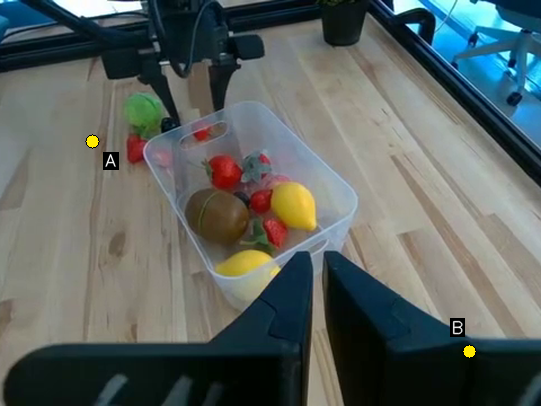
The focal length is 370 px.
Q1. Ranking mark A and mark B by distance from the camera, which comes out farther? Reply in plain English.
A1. Of mark A and mark B, the camera is farther from mark A.

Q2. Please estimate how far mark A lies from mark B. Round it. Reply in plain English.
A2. The direct distance between mark A and mark B works out to 56 centimetres.

